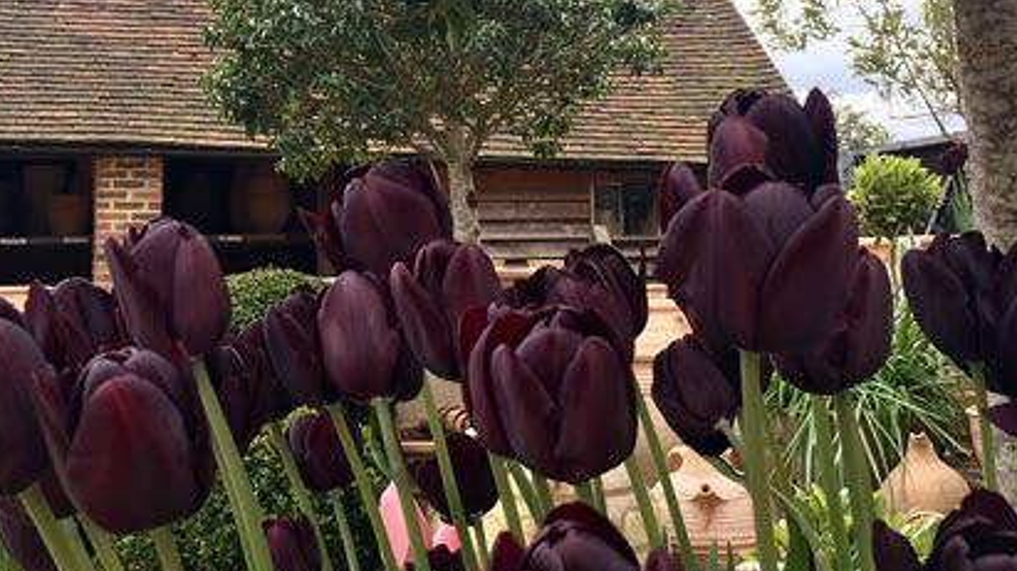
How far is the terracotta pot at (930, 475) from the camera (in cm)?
458.6
